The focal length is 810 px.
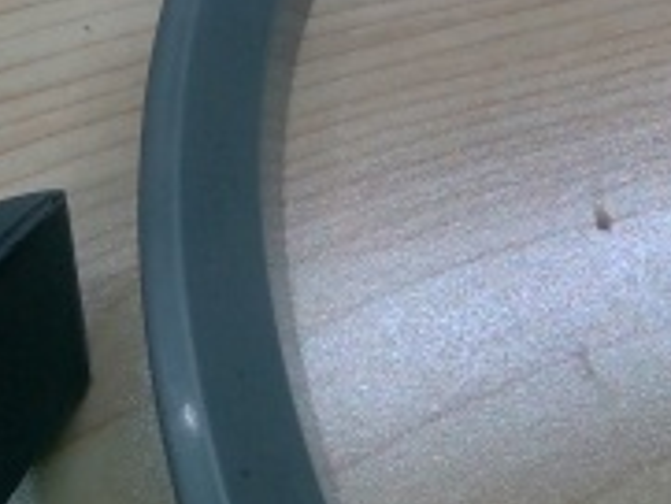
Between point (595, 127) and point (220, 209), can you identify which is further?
point (595, 127)

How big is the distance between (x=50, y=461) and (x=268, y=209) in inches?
1.58

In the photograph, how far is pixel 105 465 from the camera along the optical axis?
97 mm

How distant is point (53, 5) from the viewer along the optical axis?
12.2 centimetres

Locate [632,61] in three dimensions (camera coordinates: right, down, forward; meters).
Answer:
(0.043, -0.028, 0.111)

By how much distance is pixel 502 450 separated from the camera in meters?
0.094

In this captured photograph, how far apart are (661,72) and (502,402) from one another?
5.3 cm

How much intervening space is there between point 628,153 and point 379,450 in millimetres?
51

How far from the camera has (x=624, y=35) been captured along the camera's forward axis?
0.113 metres

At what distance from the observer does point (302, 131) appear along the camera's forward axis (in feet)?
0.364

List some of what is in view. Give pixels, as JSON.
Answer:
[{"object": "grey band", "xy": [216, 283]}]

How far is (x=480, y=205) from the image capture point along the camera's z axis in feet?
0.344

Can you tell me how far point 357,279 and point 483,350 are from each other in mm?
18

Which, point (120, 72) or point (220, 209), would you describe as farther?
point (120, 72)

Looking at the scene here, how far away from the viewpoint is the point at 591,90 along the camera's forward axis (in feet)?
0.360

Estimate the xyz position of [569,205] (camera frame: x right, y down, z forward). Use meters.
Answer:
(0.031, -0.006, 0.104)

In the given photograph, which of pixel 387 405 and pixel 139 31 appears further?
pixel 139 31

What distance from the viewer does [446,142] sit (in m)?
0.109
